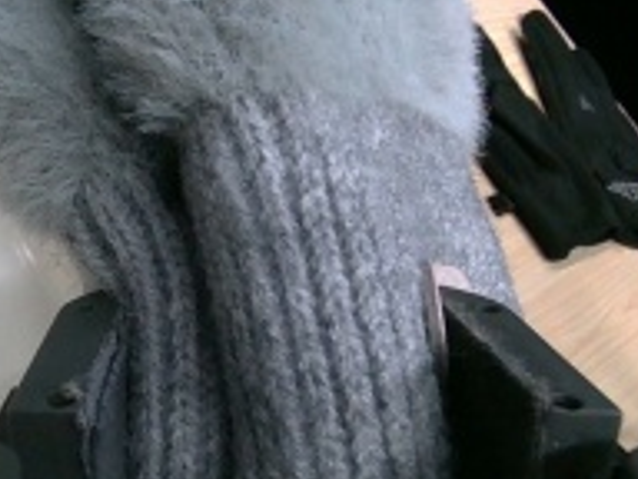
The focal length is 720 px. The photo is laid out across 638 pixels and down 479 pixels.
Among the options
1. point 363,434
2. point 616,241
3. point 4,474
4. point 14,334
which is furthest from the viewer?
point 616,241

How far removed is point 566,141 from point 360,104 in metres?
0.463

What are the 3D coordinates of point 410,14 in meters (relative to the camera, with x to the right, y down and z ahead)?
(0.012, -0.031, 0.107)

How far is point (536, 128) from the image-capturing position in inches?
20.14

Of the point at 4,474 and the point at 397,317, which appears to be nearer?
the point at 4,474

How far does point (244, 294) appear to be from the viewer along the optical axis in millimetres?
84

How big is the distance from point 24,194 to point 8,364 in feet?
0.512

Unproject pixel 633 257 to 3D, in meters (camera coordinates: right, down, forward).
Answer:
(0.210, 0.014, 0.525)

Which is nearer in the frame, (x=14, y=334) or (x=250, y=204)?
(x=250, y=204)

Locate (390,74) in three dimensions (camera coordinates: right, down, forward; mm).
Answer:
(9, -22, 101)

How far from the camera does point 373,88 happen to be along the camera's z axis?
98 mm

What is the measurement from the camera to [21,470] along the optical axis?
2.44 inches

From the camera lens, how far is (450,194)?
0.345ft

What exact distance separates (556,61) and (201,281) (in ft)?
1.813

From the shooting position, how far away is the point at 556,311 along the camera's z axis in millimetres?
436

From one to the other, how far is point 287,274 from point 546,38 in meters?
0.571

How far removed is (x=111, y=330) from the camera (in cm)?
8.3

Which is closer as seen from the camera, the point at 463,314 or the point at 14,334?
the point at 463,314

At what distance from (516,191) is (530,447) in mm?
404

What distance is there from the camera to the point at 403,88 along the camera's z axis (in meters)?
0.103

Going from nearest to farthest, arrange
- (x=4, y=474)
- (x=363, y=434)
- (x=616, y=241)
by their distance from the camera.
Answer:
(x=4, y=474) < (x=363, y=434) < (x=616, y=241)

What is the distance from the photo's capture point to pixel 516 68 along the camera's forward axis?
1.882 feet

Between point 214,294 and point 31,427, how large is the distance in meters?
0.028
